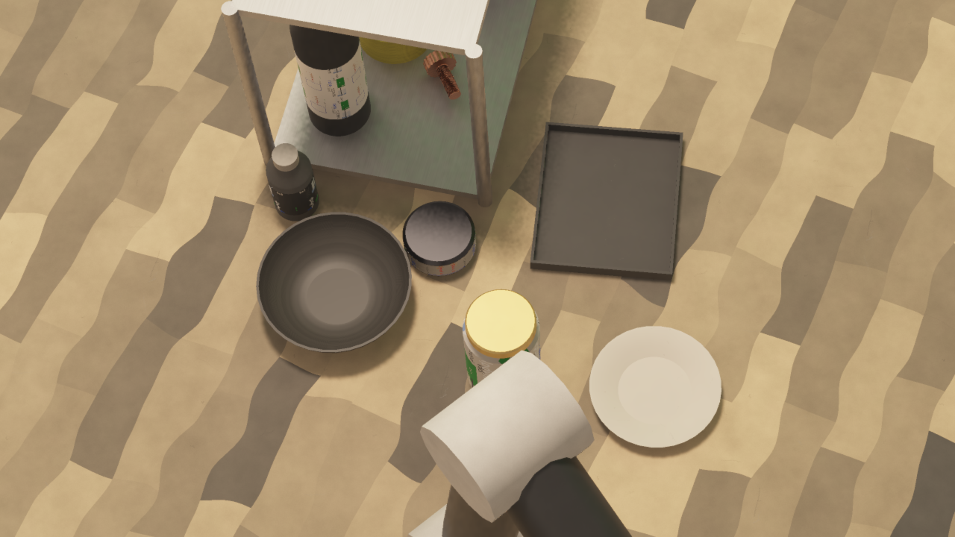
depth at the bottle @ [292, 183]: 2.24 m
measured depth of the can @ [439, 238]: 2.26 m
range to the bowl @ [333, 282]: 2.27 m
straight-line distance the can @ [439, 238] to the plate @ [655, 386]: 0.30 m
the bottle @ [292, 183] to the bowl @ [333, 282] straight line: 0.13 m
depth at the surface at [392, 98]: 2.37 m
